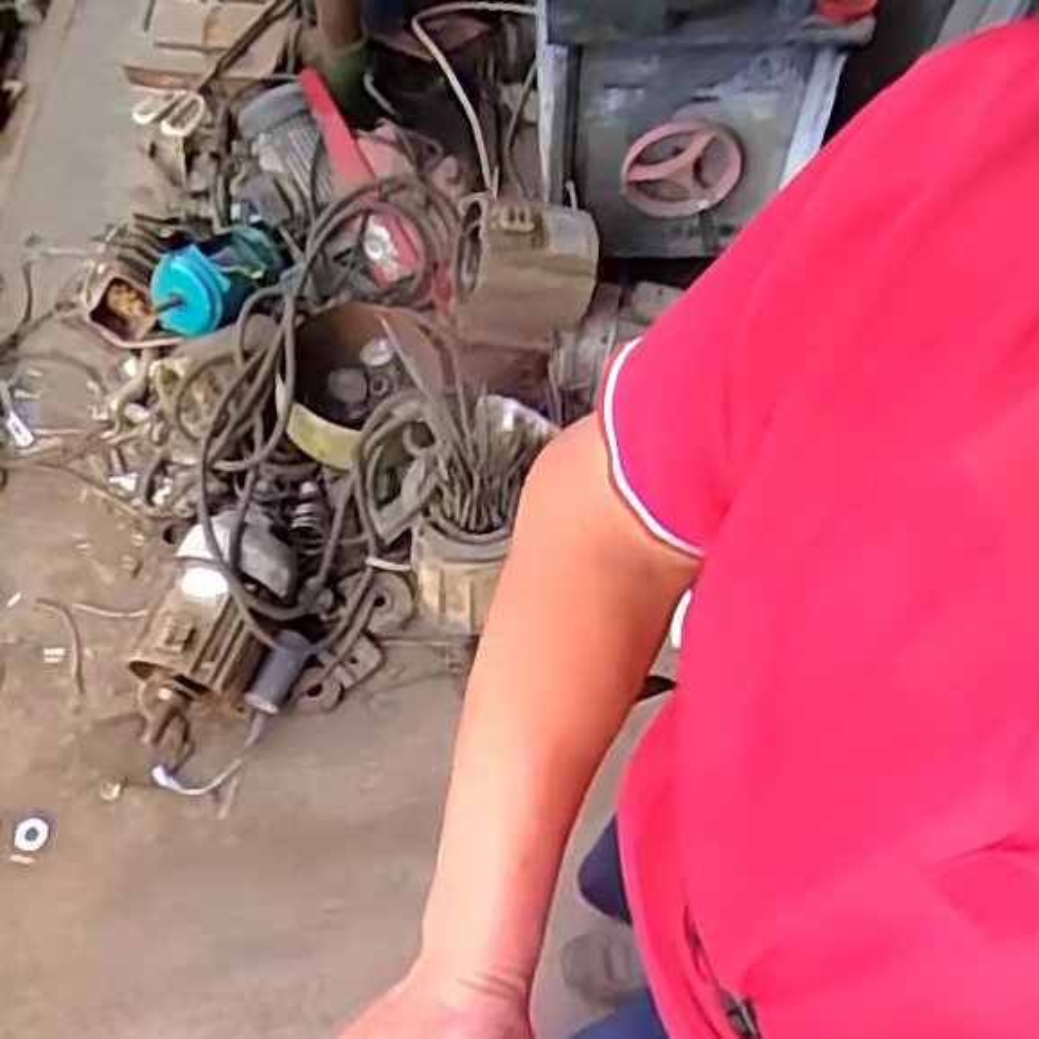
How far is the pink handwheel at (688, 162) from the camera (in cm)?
162.8
